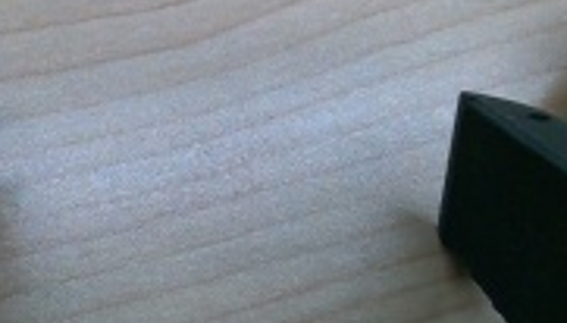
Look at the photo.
the depth at the surface at (245, 136)? In centimetres, please. A rough figure will do. Number only.
=> 11
Could you estimate how far the surface at (130, 315) is from the camera? In centimetres, please. A rough figure will do. Number only.
=> 10
i need the depth for the surface at (136, 283)
In centimetres, please. A rough figure will do. Number only.
=> 10
